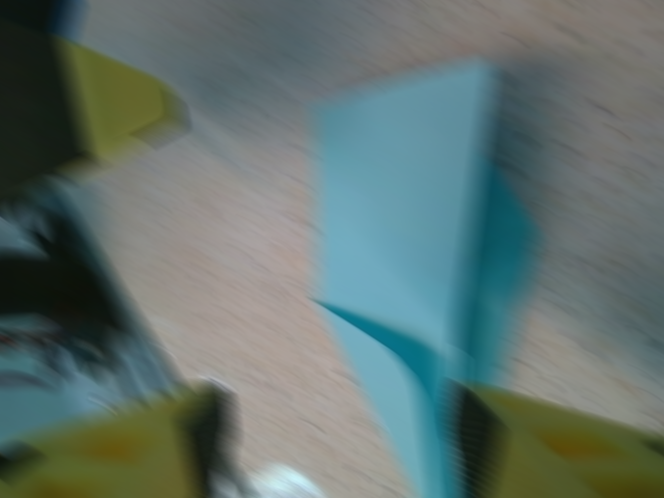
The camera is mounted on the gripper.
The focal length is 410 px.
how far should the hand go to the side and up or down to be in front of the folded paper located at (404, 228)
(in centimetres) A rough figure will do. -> right: 3 cm, up: 1 cm
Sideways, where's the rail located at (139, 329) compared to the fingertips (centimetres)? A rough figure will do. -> left: 16 cm
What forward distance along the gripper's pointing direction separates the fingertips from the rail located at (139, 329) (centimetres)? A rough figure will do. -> about 20 cm
